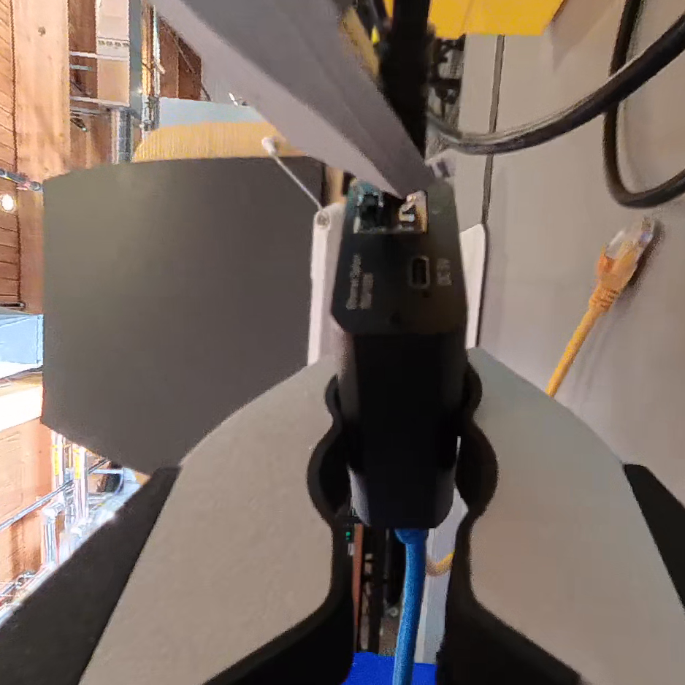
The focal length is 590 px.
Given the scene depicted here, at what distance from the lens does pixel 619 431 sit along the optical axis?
0.223m

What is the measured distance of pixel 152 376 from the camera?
1.889 ft

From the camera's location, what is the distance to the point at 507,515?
3.16 inches

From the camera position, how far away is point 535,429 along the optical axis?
0.322 feet

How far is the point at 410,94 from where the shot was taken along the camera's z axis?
96 mm

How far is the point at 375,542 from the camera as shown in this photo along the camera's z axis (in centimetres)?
237.2

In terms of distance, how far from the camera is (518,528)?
0.077 m

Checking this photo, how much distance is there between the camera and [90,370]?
0.649 meters

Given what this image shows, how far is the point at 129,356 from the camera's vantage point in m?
0.599
